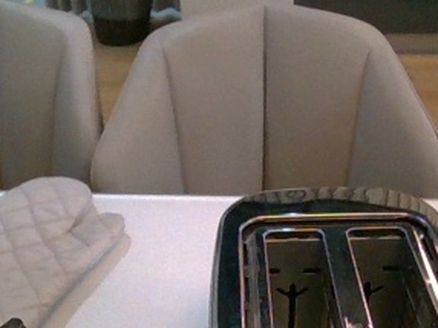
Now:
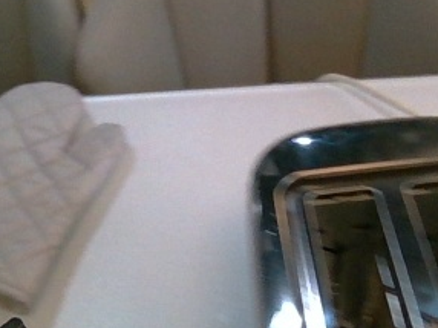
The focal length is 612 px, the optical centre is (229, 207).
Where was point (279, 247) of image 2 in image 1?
[237, 271]
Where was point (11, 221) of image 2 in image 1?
[11, 280]
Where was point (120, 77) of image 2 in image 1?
[127, 182]
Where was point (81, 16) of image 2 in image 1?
[101, 131]
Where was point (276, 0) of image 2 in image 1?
[272, 133]
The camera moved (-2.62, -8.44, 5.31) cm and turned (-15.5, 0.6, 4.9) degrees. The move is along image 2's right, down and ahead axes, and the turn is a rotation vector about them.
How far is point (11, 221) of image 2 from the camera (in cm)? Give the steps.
Match in image 1: (11, 280)
Lens distortion: small
Corrected for the turn = (11, 280) rotated by (15.5, -0.6, -4.9) degrees = (4, 132)
Disparity in y = 132 - 221 = -89 px
Pixels from centre = 132 - 207 = -75 px
Depth = (focal length * move down - pixels from centre * move ahead) / disparity = (612 * (-8.44) - (-75) * 5.31) / (-89) = (-5165.28 - (-398.25)) / (-89) = -4767.03 / (-89) = 53.6 cm
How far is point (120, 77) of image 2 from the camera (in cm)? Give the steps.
Match in image 1: (127, 182)
Lens distortion: small
Corrected for the turn = (127, 182) rotated by (15.5, -0.6, -4.9) degrees = (106, 20)
Disparity in y = 20 - 77 = -57 px
Pixels from centre = 20 - 207 = -187 px
Depth = (focal length * move down - pixels from centre * move ahead) / disparity = (612 * (-8.44) - (-187) * 5.31) / (-57) = (-5165.28 - (-992.97)) / (-57) = -4172.31 / (-57) = 73.2 cm
